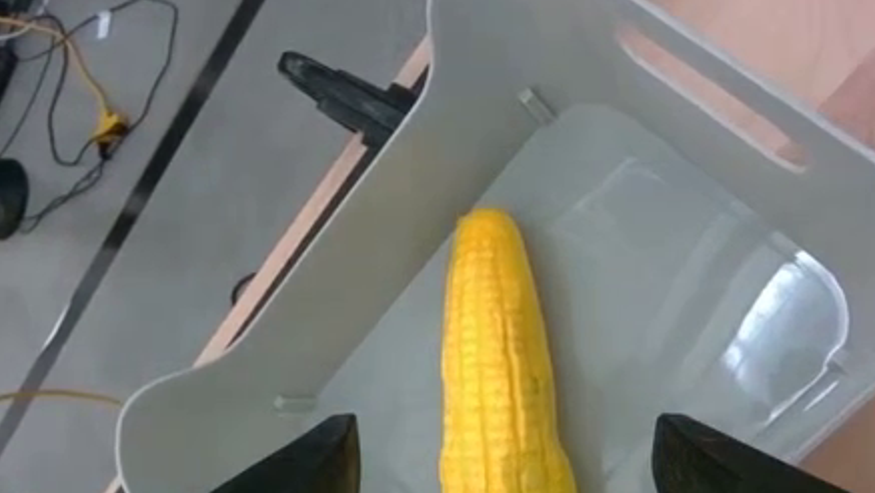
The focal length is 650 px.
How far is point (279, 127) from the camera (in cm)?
149.5
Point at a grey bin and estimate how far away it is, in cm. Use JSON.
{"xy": [841, 231], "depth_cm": 15.4}
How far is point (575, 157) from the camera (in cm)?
22.7
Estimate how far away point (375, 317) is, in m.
0.258
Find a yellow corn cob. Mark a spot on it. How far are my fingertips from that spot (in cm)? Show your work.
Where the fingertips would meet: pixel (506, 448), depth ≈ 11.0 cm
Yellow corn cob: pixel (501, 397), depth ≈ 19.7 cm
Forward = object depth - fingertip depth = 19.7 - 11.0 = 8.7 cm
Right of the fingertips ≈ 0.7 cm
Down from the fingertips ≈ 0.0 cm
Straight-line distance = sqrt(forward^2 + right^2 + down^2) = sqrt(8.7^2 + 0.7^2 + 0.0^2) = 8.7 cm
